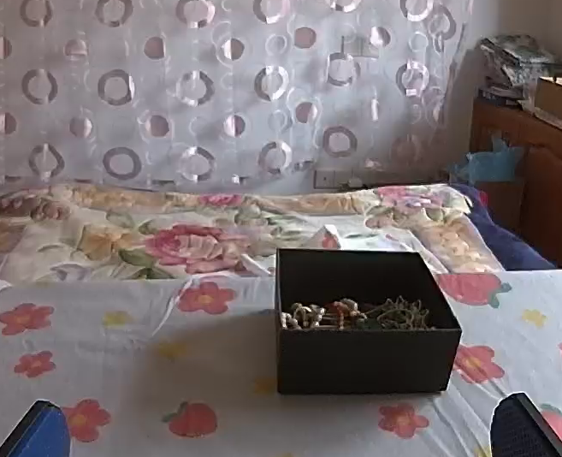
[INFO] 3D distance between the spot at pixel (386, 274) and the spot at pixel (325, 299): 58 millimeters.
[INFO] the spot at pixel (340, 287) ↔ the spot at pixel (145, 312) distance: 175 millimeters.
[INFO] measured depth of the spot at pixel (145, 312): 458 millimeters.
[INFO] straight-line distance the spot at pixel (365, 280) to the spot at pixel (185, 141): 1818 millimeters.
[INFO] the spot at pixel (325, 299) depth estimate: 460 millimeters.
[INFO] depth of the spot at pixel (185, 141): 2163 millimeters.
